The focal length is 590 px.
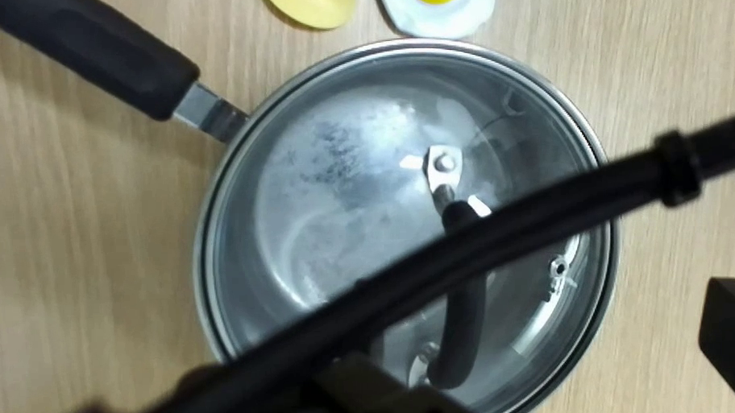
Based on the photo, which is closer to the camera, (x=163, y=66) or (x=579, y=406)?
(x=163, y=66)

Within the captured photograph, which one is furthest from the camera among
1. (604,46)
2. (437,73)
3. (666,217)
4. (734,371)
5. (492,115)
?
(666,217)

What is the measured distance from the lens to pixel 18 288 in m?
0.308

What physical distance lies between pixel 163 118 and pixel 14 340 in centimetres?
17.7

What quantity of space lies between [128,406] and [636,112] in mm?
334

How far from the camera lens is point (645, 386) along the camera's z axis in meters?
0.387

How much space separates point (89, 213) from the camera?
306mm

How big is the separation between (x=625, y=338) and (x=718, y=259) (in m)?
0.083

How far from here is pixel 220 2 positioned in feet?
0.985

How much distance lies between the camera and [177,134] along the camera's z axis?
1.005 feet

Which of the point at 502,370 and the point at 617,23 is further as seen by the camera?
the point at 617,23

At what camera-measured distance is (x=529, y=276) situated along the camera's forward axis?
0.307 m

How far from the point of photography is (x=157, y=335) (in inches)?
12.77

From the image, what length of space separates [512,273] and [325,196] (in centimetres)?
11.1

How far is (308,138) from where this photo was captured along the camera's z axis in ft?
1.031

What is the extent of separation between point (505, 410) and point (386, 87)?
172 mm

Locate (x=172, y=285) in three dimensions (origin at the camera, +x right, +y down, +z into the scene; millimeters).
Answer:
(-101, 42, 320)

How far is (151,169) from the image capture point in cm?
30.7

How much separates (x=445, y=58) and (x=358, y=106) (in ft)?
0.288

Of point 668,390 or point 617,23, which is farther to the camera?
point 668,390

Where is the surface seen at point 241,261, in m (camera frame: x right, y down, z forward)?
(-0.061, 0.027, 0.296)

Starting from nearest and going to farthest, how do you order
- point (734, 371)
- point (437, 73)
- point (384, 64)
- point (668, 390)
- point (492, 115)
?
point (734, 371), point (384, 64), point (437, 73), point (492, 115), point (668, 390)

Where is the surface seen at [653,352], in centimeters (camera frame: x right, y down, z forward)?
(19.5, 10.0, 38.2)
